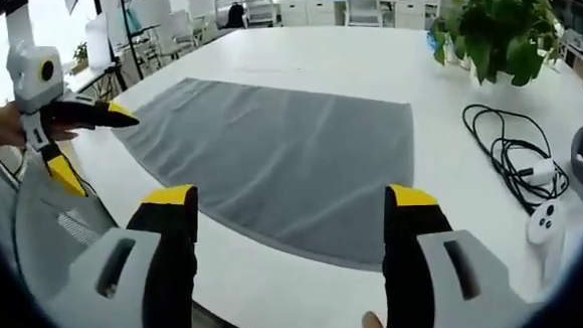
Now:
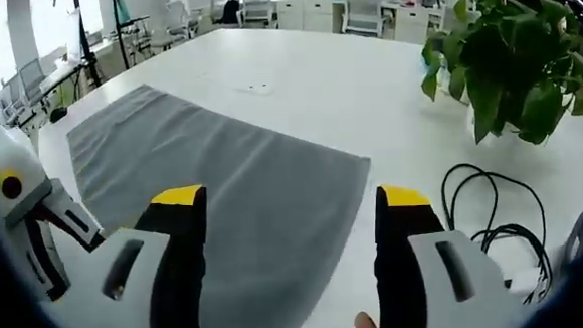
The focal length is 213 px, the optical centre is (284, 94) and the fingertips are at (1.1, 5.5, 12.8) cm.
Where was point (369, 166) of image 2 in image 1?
[411, 109]
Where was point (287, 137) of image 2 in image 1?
[345, 97]
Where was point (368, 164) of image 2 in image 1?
[410, 107]
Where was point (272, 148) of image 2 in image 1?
[337, 105]
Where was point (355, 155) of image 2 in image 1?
[398, 103]
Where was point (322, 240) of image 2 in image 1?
[393, 160]
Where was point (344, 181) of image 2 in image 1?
[396, 120]
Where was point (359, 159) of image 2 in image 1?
[402, 105]
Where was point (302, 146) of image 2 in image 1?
[358, 101]
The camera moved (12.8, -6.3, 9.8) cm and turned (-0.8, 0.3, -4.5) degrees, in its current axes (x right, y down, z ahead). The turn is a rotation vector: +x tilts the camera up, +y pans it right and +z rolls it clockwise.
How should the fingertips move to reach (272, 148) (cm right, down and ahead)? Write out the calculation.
Match in image 1: (337, 105)
Lens distortion: small
Corrected for the turn = (337, 105) rotated by (0.8, -0.3, 4.5) degrees = (335, 106)
Shift in x = 335 - 272 = 63 px
Pixels from centre = 335 - 284 = 51 px
Depth = (focal length * move right - pixels from centre * move ahead) / shift = (213 * 12.8 - 51 * 9.8) / 63 = (2726.4 - 499.8) / 63 = 2226.6 / 63 = 35.3 cm
Right of the camera: about -2.0 cm
Down from the camera: about 9.2 cm
From the fingertips = (right, down, depth) - fingertips = (-2.0, 9.2, 35.3) - (1.1, 5.5, 12.8) = (-3.1, 3.7, 22.5) cm
Between the fingers? no
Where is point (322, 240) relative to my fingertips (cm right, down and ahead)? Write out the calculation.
Match in image 1: (393, 160)
Lens distortion: too large to triangulate
Estimated depth: about 19.9 cm
Right of the camera: about 4.3 cm
Down from the camera: about 16.8 cm
From the fingertips = (right, down, depth) - fingertips = (4.3, 16.8, 19.9) - (1.1, 5.5, 12.8) = (3.2, 11.3, 7.1) cm
Between the fingers? no
